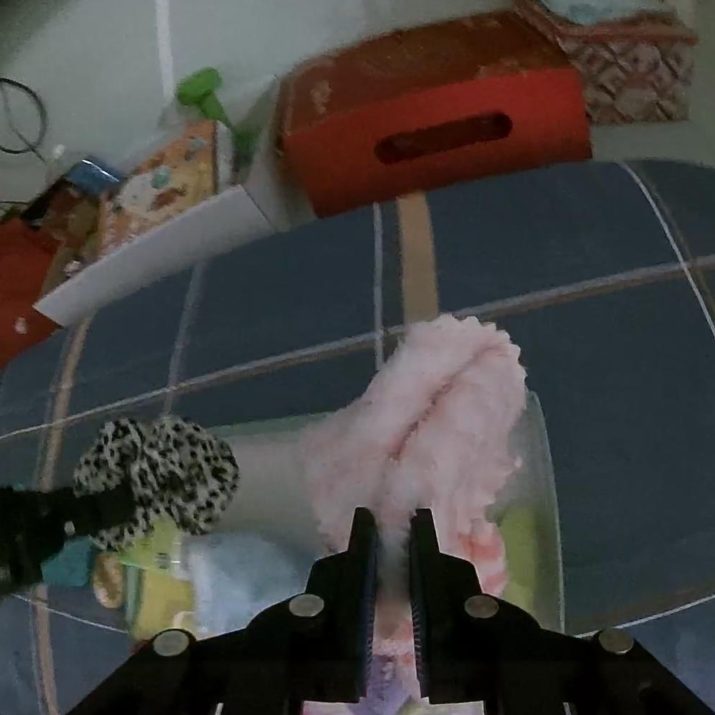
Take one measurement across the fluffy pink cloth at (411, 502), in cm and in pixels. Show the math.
True span ≈ 6.1 cm
Opposite edges: (308, 493), (486, 509)
Span in pixels = sqrt((486 - 308)^2 + (509 - 493)^2) = 179 px
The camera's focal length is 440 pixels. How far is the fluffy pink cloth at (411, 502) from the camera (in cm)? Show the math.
Depth = focal length * true span / span in pixels = 440 * 6.1 / 179 = 15.0 cm
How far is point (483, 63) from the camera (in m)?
0.37
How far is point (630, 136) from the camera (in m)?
0.42
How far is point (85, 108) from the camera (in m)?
0.48
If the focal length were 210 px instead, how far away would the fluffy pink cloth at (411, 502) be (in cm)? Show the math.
Depth = focal length * true span / span in pixels = 210 * 6.1 / 179 = 7.2 cm
